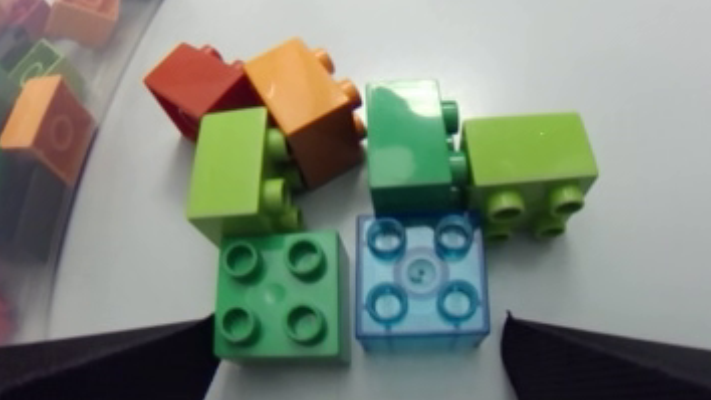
Calculate the distance from the green brick seen at (284, 272) to the red duplo brick seen at (199, 85). [inches] Leave out the unit.
2.4
For a two-finger grasp, how wide is the green brick seen at (284, 272) in inches? Leave out the unit.
1.3
what is distance of the green brick seen at (284, 272) to the camera
[inches] Leave out the unit.
4.3
